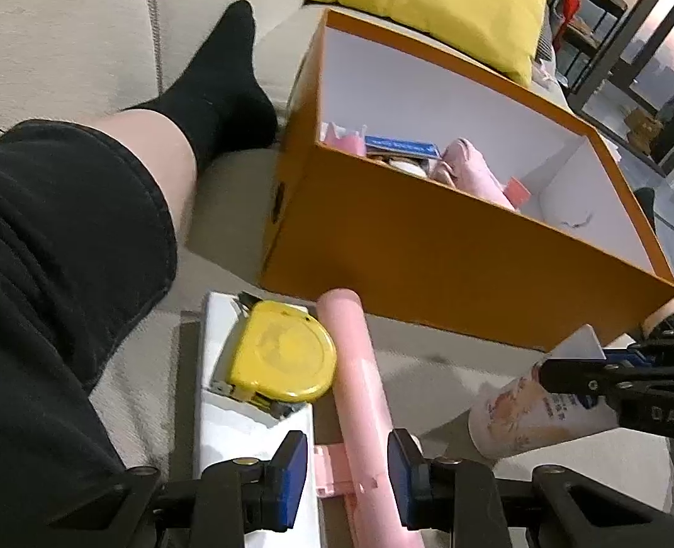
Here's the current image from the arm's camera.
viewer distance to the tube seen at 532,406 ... 8.9 inches
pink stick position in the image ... 368,412
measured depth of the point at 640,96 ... 114.5 inches
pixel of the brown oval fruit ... not in this picture
